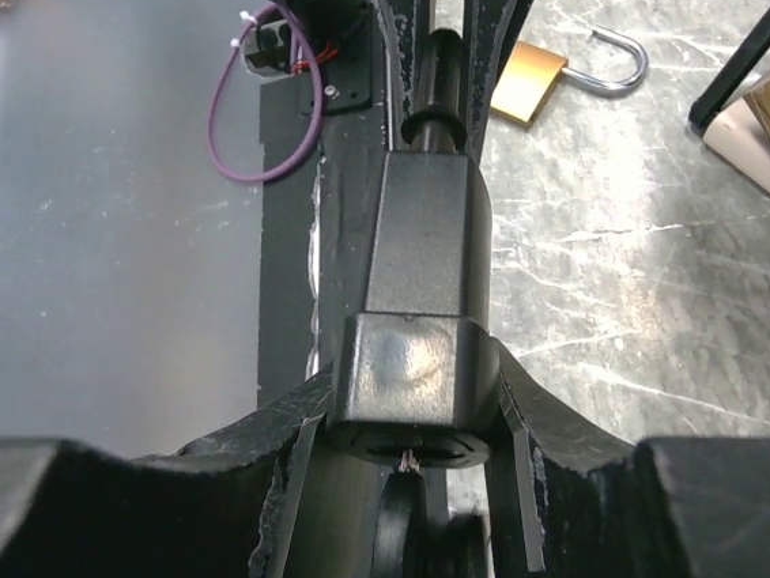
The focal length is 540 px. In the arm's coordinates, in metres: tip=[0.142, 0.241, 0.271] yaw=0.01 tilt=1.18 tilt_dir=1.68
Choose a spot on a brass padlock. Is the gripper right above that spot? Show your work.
Brass padlock: pixel (533, 71)
Where the gripper would land: (523, 410)
Gap right in the picture ≈ 0.022 m
Gap up in the picture ≈ 0.272 m
Picture right, in the arm's axes = (cos(yaw), sin(yaw)) = (cos(0.01), sin(0.01)) = (1.000, 0.010)
Picture up, in the arm's axes = (-sin(yaw), cos(yaw)) = (-0.010, 1.000)
Move = gap right · picture right + gap up · picture up = 0.022 · (1.000, 0.010) + 0.272 · (-0.010, 1.000) = (0.019, 0.272) m
Target = tip + move = (0.142, 0.241) + (0.019, 0.272) = (0.161, 0.513) m
Length of the move = √(0.019² + 0.272²) = 0.273 m
Lined up (within 0.02 m)? 0.273 ≥ 0.02, so no
